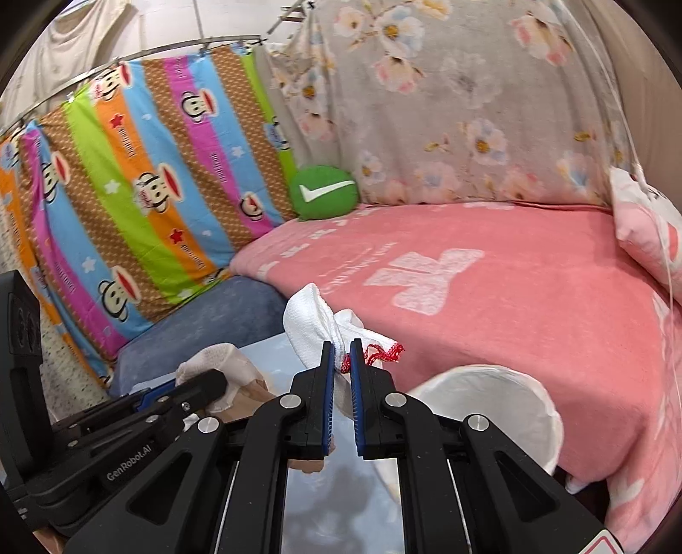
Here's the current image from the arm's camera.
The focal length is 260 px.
- If I'm looking through this camera, how far away is the surface at (299, 189)? Tell me briefly.
- Roughly 129.1 cm.
- If I'm looking through this camera, how far away is the surface at (308, 168)? Tell me briefly.
- Roughly 131.4 cm.
- If I'm looking through this camera, how far away is the surface at (225, 299)? Tell me briefly.
- Roughly 96.6 cm.
- If I'm looking through this camera, how far away is the surface at (375, 217)? Tell me briefly.
- Roughly 106.9 cm.
